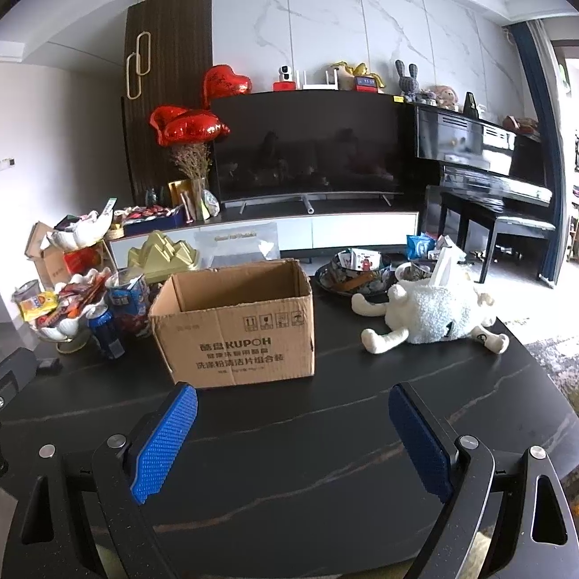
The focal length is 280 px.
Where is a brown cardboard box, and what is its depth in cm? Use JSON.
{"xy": [240, 324], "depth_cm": 36.6}
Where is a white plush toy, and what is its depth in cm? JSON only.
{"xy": [421, 312], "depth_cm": 45.2}
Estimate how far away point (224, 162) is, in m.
1.53
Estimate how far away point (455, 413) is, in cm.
34.6
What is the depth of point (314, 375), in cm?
44.6
